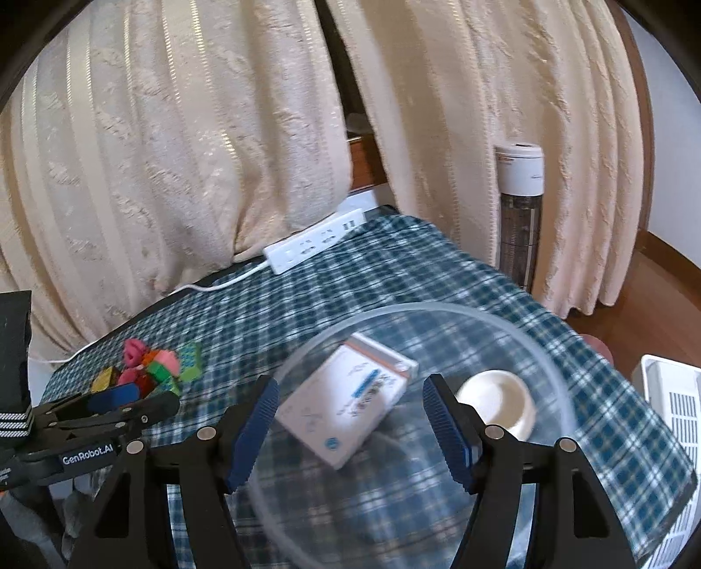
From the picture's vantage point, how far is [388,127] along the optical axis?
419mm

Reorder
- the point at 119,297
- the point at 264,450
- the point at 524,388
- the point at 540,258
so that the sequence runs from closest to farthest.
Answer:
the point at 524,388 < the point at 264,450 < the point at 119,297 < the point at 540,258

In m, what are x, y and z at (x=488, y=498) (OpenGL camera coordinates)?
(0.033, -0.046, -0.047)

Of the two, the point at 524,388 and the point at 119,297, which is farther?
the point at 119,297

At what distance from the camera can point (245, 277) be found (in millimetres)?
453

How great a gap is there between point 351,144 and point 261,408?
0.514 meters

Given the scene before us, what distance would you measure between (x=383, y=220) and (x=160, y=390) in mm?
436

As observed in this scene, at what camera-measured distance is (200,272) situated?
0.495 m

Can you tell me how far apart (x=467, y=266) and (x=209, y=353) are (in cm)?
34.5

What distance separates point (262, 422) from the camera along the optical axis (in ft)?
0.293

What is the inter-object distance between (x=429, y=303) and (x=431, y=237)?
0.654 ft

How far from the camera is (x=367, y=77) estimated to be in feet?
1.160

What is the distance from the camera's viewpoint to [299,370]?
221 millimetres

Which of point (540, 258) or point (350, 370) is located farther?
point (540, 258)

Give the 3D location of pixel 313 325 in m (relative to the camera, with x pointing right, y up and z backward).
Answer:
(-0.044, -0.020, -0.301)

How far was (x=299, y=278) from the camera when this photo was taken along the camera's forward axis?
398 mm

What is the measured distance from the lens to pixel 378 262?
0.371 metres

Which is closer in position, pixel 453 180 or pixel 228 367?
pixel 228 367

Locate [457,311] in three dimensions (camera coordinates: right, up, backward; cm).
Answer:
(8.7, -0.3, -21.2)

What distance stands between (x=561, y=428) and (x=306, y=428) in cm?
16.9

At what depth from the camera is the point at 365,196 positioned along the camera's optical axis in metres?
0.530

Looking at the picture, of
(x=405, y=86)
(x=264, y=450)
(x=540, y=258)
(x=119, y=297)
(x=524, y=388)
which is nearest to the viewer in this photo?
(x=524, y=388)

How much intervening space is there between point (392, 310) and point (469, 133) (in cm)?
34.6
